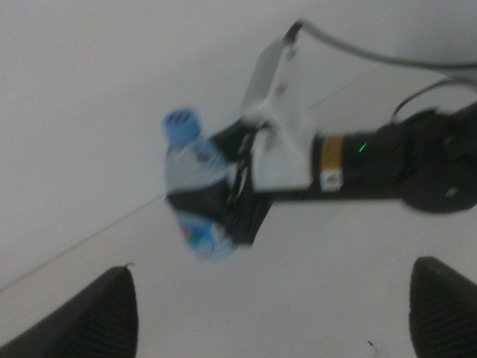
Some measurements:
Which way is the bottle from the fingertips, left or right, and how far (centimetres)? Reply in plain English. -> The horizontal offset in the image from the tool tip to the bottle is 5.7 cm to the left.
how far in front of the tool tip is the bottle, along the approach
Report lengths in centimetres. Reply in plain English. -> The forward offset of the bottle from the gripper's fingertips along the tool axis is 25.7 cm.
